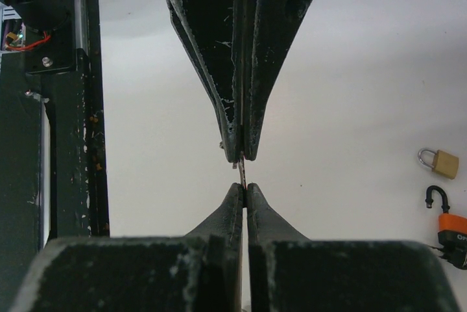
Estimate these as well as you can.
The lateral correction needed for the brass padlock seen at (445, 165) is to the right.
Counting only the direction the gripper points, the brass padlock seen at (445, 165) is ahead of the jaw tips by 6.7in.
